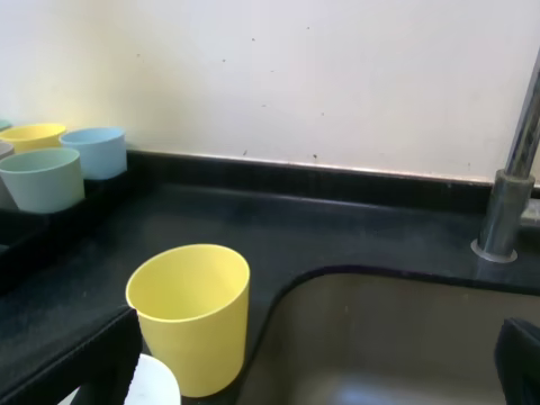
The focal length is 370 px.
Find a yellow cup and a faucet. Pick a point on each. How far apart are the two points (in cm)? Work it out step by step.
Yellow cup: pixel (187, 287), depth ~ 27.1 cm
Faucet: pixel (515, 212), depth ~ 37.6 cm
Difference in the image plane ~ 30.3 cm
Depth difference = 37.6 - 27.1 = 10.5 cm
Distance = sqrt(difference in the image plane**2 + depth difference**2) = sqrt(30.3**2 + 10.5**2) = 32.1 cm
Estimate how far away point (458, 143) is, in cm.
46.7
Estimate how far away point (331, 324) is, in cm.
38.5
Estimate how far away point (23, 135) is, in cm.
49.1
